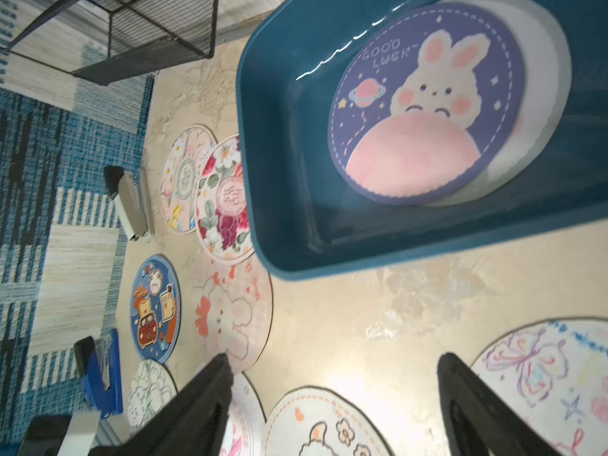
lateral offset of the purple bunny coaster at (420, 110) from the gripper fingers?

right: 7.6 centimeters

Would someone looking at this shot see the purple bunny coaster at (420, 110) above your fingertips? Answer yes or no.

yes

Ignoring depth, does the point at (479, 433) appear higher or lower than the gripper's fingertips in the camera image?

lower

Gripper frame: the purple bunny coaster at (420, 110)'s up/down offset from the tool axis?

up: 7.1 centimeters

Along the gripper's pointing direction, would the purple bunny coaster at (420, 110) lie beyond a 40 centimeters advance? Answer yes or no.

no

